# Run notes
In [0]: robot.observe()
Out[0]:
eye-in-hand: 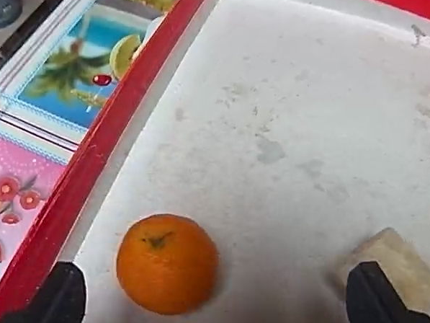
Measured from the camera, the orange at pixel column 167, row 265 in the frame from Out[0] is 0.135 m away.
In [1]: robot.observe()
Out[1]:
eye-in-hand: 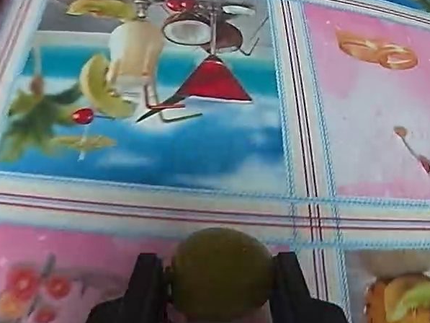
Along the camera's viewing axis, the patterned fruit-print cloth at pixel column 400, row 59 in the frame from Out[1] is 0.237 m out.
